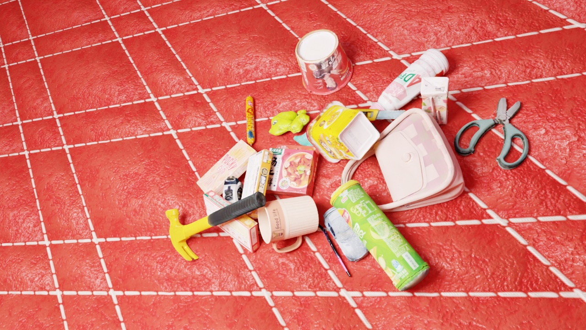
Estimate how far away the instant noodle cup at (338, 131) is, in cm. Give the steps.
Edge pixels: (319, 114), (362, 157)
Real span parallel to the image plane ~ 13.1 cm
Span in the image = sqrt((362 - 319)**2 + (157 - 114)**2) = 61 px
Focal length ~ 420 px
Distance from the camera = focal length * real span / span in the image = 420 * 13.1 / 61 = 90.2 cm
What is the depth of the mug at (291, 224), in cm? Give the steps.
Edge pixels: (258, 222), (319, 222)
Real span parallel to the image plane ~ 12.6 cm
Span in the image = 319 - 258 = 61 px
Distance from the camera = focal length * real span / span in the image = 420 * 12.6 / 61 = 86.8 cm
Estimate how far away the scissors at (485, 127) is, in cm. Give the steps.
Edge pixels: (454, 140), (528, 141)
Real span parallel to the image plane ~ 15.3 cm
Span in the image = sqrt((528 - 454)**2 + (141 - 140)**2) = 74 px
Distance from the camera = focal length * real span / span in the image = 420 * 15.3 / 74 = 86.8 cm
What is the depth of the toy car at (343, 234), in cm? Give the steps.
Edge pixels: (326, 211), (361, 259)
Real span parallel to the image plane ~ 12.1 cm
Span in the image = sqrt((361 - 326)**2 + (259 - 211)**2) = 59 px
Distance from the camera = focal length * real span / span in the image = 420 * 12.1 / 59 = 86.1 cm
